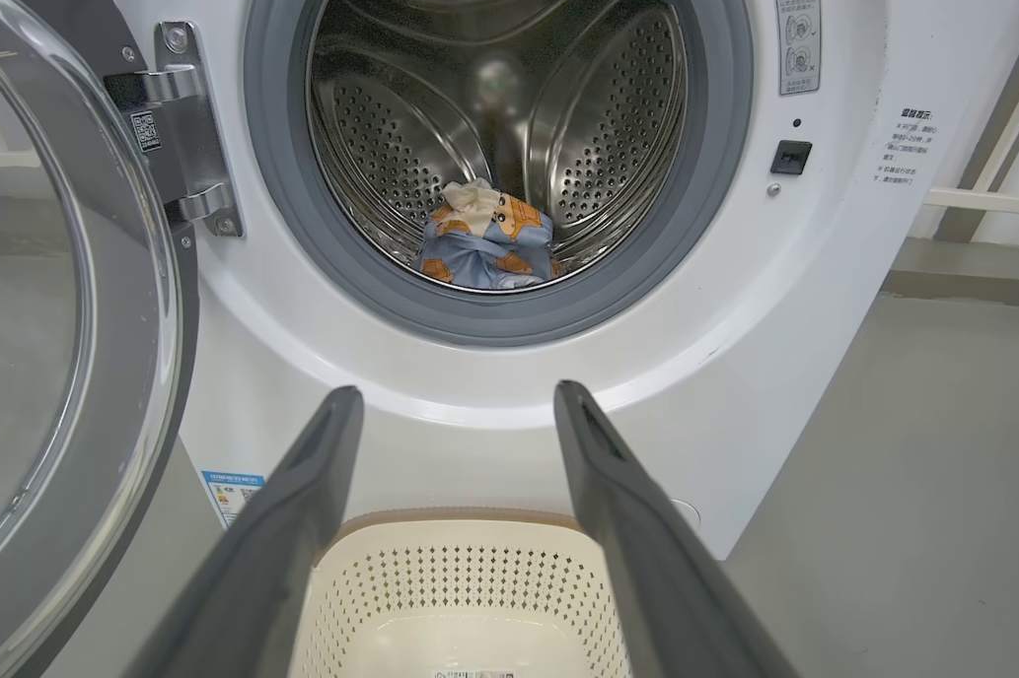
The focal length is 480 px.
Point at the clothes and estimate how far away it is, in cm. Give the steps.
Location: (489, 240)
Edge pixels: (426, 223), (550, 250)
Span in the image = √((550 − 426)² + (250 − 223)²) = 127 px
Real span ≈ 12.6 cm
Distance = focal length × real span / span in the image = 480 × 12.6 / 127 = 47.6 cm
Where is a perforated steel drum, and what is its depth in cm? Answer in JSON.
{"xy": [613, 96], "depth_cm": 54.9}
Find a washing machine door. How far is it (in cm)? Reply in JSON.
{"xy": [10, 313], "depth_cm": 20.6}
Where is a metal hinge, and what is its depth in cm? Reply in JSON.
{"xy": [182, 136], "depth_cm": 28.4}
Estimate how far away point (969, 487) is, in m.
0.614
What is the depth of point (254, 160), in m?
0.314
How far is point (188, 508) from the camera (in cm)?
58.6
